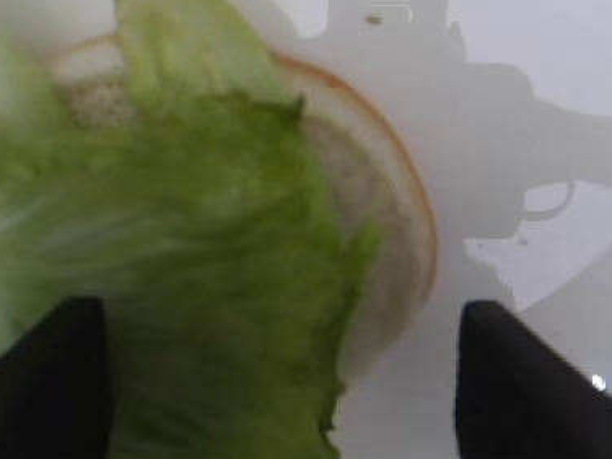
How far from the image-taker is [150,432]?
0.134 meters

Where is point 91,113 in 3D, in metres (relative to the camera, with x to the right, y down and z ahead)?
(-0.037, -0.020, 0.136)

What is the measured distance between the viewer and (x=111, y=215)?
12.3 centimetres

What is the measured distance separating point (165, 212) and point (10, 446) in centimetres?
4.7

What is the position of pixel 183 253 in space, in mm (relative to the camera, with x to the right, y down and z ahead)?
(-19, 4, 126)

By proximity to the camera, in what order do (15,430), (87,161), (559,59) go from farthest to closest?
(559,59), (87,161), (15,430)

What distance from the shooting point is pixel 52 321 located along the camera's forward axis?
0.108 metres

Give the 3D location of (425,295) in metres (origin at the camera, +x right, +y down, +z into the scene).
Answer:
(0.022, 0.012, 0.150)

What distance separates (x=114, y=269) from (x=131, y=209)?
0.011 meters

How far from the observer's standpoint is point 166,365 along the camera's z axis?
131 mm

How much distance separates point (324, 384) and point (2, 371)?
5.7cm

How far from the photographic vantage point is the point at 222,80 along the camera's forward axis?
0.125 meters

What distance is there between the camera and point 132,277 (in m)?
0.127

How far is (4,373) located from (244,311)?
0.142ft

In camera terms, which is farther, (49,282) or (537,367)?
(49,282)

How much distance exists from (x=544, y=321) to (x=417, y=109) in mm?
49

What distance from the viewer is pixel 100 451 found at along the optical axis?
4.61 inches

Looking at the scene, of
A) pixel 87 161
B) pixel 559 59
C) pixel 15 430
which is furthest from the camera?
pixel 559 59

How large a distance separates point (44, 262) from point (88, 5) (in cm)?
5.0

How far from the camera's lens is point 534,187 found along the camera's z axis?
150mm

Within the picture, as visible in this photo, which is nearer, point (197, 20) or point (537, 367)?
point (537, 367)

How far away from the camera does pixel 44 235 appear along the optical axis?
12.5cm

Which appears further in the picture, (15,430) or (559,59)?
(559,59)
